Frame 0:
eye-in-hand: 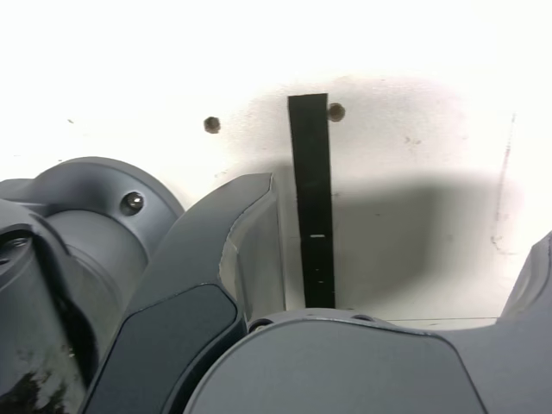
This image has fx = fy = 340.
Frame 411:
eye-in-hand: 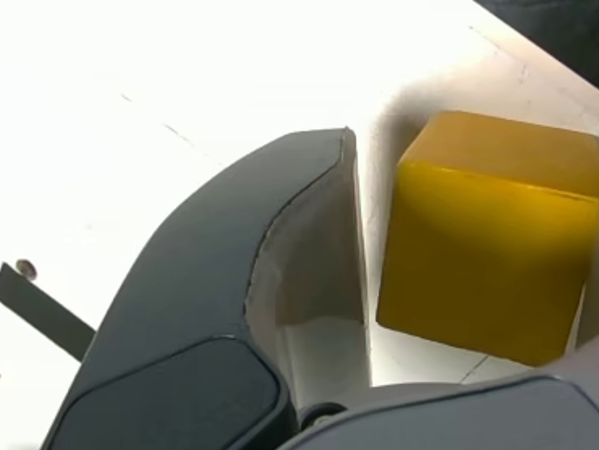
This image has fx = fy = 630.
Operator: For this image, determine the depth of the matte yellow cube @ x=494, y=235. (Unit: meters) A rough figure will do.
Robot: The depth is 0.12 m.
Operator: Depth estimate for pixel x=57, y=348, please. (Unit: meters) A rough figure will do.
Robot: It's roughly 0.25 m from the lens.
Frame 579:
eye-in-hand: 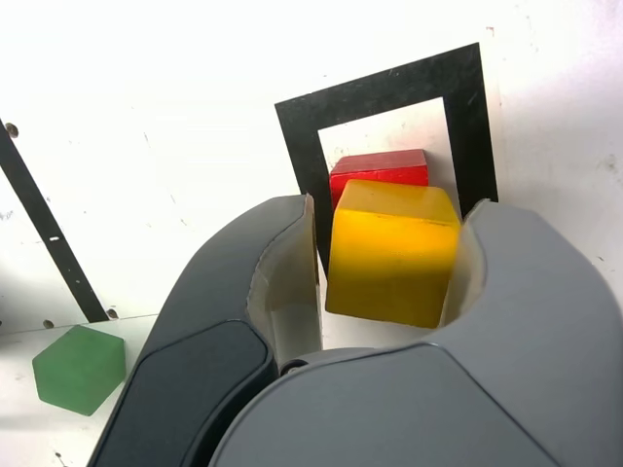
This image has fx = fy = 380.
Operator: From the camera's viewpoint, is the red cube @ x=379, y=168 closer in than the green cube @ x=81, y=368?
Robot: yes
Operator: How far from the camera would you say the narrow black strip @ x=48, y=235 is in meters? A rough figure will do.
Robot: 0.26 m from the camera.
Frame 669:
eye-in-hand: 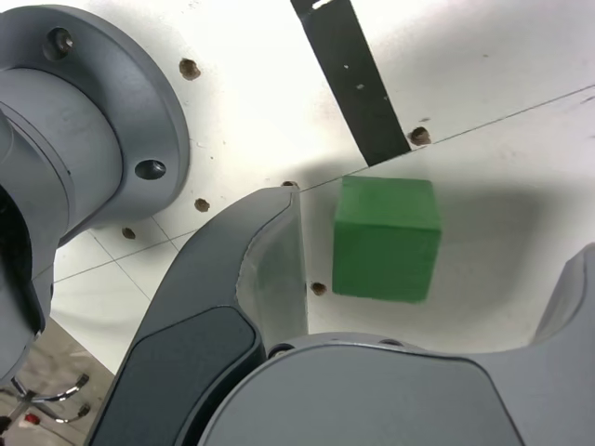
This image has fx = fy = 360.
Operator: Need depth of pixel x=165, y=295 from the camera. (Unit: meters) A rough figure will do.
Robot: Maybe 0.08 m.
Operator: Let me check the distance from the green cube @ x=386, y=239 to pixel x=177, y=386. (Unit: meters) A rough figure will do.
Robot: Straight line: 0.10 m.
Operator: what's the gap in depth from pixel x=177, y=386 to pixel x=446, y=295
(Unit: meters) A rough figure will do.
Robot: Pixel x=446, y=295 is 0.14 m farther back.
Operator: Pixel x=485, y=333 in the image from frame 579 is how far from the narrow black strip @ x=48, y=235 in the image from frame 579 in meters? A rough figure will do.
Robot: approx 0.29 m
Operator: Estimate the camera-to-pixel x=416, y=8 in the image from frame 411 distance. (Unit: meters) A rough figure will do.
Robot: It's 0.15 m away.
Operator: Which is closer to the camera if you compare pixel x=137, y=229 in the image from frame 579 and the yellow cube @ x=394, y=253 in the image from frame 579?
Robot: The yellow cube @ x=394, y=253 in the image from frame 579 sits closer.
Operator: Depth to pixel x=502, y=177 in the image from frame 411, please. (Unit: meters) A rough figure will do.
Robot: Looks like 0.11 m.
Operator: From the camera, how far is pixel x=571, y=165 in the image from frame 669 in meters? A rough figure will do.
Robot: Pixel x=571, y=165 in the image from frame 669 sits about 0.15 m away.
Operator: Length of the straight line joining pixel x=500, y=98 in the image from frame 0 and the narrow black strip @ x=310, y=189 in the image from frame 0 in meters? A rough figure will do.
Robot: Roughly 0.10 m in a straight line.
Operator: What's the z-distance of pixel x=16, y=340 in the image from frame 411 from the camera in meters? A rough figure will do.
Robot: Roughly 0.26 m.
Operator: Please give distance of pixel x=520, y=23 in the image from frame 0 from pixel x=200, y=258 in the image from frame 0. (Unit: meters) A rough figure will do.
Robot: Straight line: 0.17 m.
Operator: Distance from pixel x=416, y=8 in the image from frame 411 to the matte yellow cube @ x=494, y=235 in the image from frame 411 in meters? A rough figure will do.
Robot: About 0.06 m apart.
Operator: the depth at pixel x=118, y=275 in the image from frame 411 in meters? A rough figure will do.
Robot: I'd say 0.22 m.
